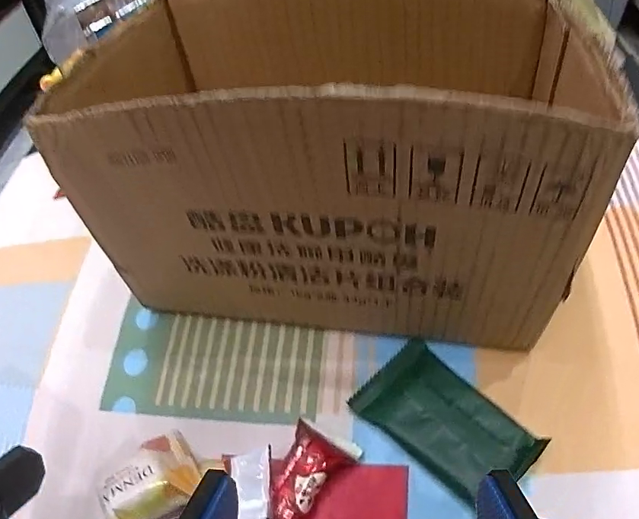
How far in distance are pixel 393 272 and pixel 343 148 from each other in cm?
6.9

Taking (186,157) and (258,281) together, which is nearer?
(186,157)

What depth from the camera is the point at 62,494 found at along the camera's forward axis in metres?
0.22

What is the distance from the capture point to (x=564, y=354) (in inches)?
9.21

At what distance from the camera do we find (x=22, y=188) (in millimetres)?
411

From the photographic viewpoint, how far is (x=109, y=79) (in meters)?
0.22

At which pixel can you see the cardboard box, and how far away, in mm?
(336, 208), 176 mm

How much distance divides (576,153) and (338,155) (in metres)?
0.08

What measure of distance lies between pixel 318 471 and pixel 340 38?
24.1cm

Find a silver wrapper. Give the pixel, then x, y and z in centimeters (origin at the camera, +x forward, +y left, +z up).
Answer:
(253, 500), at (18.8, 3.1, -10.6)

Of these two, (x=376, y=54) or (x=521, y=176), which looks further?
(x=376, y=54)

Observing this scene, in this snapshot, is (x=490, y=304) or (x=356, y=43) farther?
(x=356, y=43)

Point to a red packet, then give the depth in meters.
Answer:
(304,475), 0.196 meters

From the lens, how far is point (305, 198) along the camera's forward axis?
17.5 cm

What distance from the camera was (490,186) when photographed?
14.9 cm

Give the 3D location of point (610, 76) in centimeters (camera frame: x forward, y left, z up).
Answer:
(14.3, -10.5, 7.5)

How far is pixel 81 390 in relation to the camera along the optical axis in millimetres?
262

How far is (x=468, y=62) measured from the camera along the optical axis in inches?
10.07

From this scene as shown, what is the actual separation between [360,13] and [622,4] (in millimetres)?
1540

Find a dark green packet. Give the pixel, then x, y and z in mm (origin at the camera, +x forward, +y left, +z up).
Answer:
(447, 427), at (209, -61, -80)

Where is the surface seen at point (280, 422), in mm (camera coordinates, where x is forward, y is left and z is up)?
(233, 21, -84)
